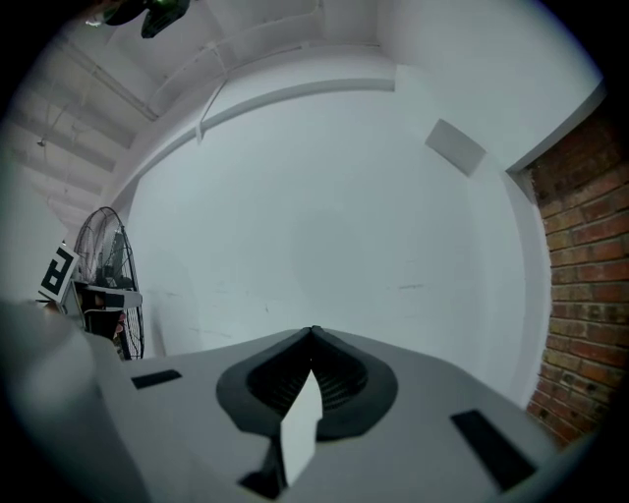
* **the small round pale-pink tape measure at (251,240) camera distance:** Small round pale-pink tape measure not visible
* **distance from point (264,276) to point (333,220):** 292 mm
